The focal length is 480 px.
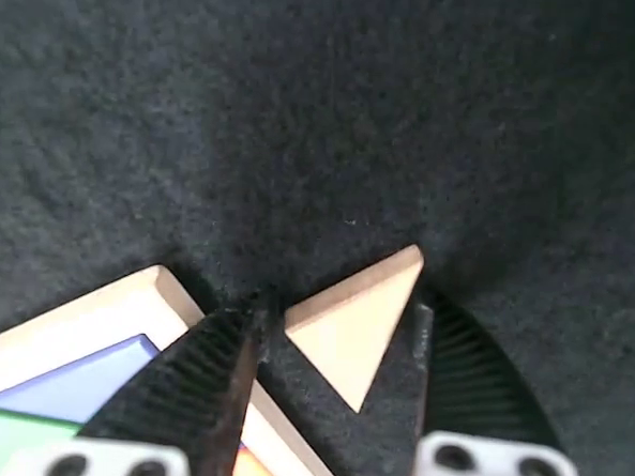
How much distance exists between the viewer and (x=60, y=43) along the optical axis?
0.084 m

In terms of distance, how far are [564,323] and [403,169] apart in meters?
0.060

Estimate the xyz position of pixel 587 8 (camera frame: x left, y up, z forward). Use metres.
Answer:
(-0.046, 0.039, 0.083)

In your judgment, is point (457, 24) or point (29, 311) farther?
point (29, 311)

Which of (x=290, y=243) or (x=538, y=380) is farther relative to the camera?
(x=538, y=380)

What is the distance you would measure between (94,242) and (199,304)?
0.027 meters

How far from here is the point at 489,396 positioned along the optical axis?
89mm

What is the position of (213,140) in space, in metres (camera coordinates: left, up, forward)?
(0.020, 0.019, 0.094)

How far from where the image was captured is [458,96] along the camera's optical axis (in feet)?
0.298

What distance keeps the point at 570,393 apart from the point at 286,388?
0.077 m

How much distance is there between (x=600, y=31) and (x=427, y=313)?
65mm

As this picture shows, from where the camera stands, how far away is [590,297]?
0.116 m

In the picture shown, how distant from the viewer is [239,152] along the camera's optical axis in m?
0.096

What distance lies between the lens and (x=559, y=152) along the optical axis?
9.7 centimetres

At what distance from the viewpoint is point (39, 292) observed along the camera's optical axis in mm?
115

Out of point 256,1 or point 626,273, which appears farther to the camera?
point 626,273

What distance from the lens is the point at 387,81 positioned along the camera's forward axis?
8.9cm

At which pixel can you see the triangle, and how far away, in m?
(356, 323), 0.112 m
